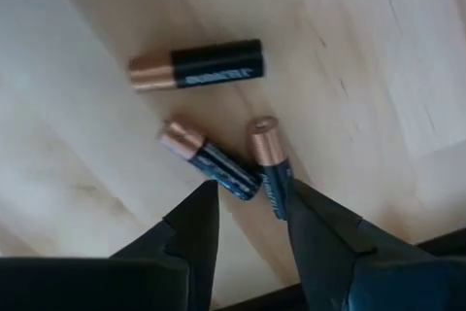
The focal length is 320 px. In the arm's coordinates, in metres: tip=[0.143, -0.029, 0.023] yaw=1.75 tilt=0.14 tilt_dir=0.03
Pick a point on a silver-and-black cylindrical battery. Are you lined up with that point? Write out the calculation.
Silver-and-black cylindrical battery: at (183, 139)
Going straight down, the gripper lands at: (245, 149)
Offset right in the picture ≈ -0.026 m
Offset up in the picture ≈ 0.010 m
Picture right, in the arm's axes = (cos(yaw), sin(yaw)) = (cos(1.75), sin(1.75)) = (-0.178, 0.984)
Picture up, in the arm's axes = (-sin(yaw), cos(yaw)) = (-0.984, -0.178)
Move = offset right · picture right + offset up · picture up = -0.026 · (-0.178, 0.984) + 0.010 · (-0.984, -0.178) = (-0.005, -0.027) m
Target = tip + move = (0.143, -0.029) + (-0.005, -0.027) = (0.138, -0.056) m
Length of the move = √((-0.005)² + (-0.027)²) = 0.027 m
Lined up (within 0.02 m)? 0.027 ≥ 0.02, so no
